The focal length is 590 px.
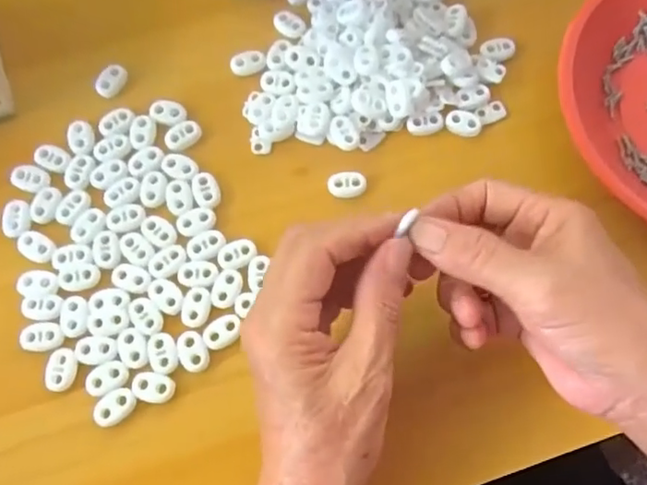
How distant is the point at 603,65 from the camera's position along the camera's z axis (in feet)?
1.203

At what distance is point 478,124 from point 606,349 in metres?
0.175

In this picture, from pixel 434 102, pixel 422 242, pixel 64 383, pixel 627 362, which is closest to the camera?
pixel 627 362

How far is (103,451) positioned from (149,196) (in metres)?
0.141

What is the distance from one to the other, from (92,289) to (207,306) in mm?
66

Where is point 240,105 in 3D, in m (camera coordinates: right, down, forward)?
(-0.052, -0.086, 0.371)

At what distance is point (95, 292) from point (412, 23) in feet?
0.820

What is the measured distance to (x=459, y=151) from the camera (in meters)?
0.360

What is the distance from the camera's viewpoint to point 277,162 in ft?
1.197

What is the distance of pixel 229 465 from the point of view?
12.58 inches

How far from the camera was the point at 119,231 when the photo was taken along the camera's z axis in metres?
0.347

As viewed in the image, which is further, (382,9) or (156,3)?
(156,3)

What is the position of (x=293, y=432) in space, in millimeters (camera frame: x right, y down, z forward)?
(-12, 78, 242)

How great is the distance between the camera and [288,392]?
240 mm

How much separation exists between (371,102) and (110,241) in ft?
0.564

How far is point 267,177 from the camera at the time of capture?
0.364 m

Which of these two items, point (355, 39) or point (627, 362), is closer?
point (627, 362)

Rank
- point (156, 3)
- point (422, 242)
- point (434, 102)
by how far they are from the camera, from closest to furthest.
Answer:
point (422, 242) → point (434, 102) → point (156, 3)

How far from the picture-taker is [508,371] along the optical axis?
312 millimetres

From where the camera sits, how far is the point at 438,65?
0.357 m

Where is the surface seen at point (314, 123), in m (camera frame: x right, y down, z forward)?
(-0.005, -0.071, 0.351)

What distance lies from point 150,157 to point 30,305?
0.107 meters

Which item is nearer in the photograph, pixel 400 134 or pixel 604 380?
pixel 604 380
